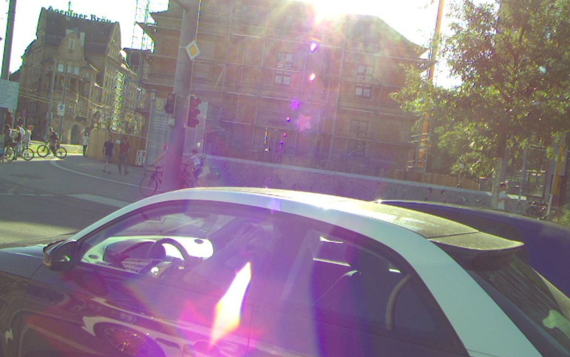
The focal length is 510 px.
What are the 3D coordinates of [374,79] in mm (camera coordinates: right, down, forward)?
(6670, -7175, 38237)

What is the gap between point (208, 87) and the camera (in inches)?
1494

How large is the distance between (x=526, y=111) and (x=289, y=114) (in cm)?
2816

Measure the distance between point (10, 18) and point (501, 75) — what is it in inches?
898

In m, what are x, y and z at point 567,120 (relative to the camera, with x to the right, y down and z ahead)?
(4.75, -0.94, 8.65)

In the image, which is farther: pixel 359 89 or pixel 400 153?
pixel 359 89

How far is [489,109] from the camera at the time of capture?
9.14 meters

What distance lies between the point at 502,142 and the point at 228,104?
29.9 metres

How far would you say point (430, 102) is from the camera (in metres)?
9.75

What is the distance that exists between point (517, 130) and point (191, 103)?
26.5 feet

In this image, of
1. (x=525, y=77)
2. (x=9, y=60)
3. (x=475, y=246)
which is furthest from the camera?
(x=9, y=60)

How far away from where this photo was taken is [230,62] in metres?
36.1

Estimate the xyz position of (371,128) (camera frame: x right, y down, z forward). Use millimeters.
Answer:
(6473, -3621, 38246)

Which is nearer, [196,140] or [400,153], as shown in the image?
[196,140]

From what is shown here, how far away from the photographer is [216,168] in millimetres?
21076

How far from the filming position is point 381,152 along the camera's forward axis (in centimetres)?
3839

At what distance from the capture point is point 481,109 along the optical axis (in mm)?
9076

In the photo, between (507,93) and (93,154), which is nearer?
(507,93)

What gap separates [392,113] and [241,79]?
11.4m

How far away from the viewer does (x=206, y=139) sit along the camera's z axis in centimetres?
2911

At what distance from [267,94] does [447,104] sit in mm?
28367

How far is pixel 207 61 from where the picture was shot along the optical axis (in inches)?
1447

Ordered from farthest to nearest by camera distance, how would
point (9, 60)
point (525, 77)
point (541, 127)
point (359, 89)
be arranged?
point (359, 89), point (9, 60), point (525, 77), point (541, 127)
